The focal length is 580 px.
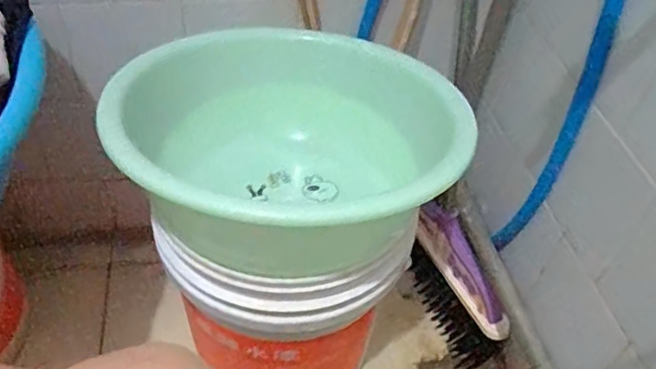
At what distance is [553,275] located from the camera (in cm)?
73.8

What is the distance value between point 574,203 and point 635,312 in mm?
142

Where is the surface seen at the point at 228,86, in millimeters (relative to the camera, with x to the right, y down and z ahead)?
(-118, -116, 693)

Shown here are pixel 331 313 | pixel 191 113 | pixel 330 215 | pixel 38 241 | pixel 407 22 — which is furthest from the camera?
pixel 38 241

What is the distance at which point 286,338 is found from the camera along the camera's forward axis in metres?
0.619

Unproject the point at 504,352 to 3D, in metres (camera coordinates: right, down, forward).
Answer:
(0.269, 0.257, 0.900)

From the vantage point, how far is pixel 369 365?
0.901 meters

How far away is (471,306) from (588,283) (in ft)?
0.717

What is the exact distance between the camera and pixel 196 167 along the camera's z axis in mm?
682

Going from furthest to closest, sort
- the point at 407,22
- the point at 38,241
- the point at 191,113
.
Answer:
the point at 38,241 → the point at 407,22 → the point at 191,113

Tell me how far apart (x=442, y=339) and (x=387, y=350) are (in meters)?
0.094

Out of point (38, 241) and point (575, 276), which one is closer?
point (575, 276)

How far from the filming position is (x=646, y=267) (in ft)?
1.933

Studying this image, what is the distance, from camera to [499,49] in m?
0.791

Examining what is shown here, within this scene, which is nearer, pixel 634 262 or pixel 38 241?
pixel 634 262

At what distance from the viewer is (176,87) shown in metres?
0.659

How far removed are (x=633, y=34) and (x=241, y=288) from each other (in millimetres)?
447

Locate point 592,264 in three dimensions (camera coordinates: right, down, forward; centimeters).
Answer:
(29.9, 9.1, 67.6)

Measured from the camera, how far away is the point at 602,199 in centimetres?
65.2

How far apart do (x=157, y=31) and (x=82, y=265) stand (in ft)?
1.352

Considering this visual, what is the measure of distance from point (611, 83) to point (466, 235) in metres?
0.327

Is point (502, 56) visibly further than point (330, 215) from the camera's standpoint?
Yes

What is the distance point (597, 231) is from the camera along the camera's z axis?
2.192 feet
